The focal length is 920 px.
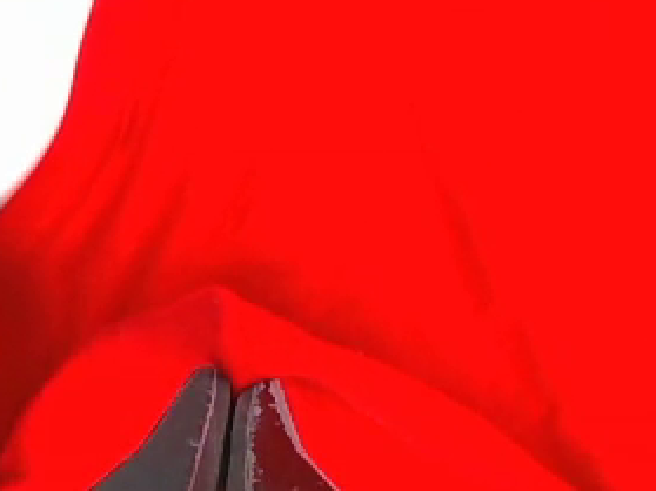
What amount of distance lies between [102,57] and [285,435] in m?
0.19

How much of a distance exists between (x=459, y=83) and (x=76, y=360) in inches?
5.69

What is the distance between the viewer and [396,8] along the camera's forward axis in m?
0.28

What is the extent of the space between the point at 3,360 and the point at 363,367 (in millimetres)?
112

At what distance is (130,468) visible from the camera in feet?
0.32

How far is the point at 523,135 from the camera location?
29.5 centimetres

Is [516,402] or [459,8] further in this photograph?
[516,402]

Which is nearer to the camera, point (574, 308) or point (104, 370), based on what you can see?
point (104, 370)

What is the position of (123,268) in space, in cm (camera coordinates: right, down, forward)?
(-6.3, 0.7, 27.9)

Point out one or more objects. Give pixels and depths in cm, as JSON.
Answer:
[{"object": "red cloth", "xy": [506, 88], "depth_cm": 29.1}]

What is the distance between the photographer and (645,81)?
29.9 centimetres

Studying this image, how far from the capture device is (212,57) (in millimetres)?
271

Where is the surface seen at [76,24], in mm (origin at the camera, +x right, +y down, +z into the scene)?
(-76, -67, 273)

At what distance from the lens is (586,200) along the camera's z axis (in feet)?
0.99

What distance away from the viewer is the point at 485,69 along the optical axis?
289 mm

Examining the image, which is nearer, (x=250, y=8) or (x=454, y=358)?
(x=250, y=8)

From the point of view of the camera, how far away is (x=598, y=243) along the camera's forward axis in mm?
306

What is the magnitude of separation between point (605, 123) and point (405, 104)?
0.07 meters
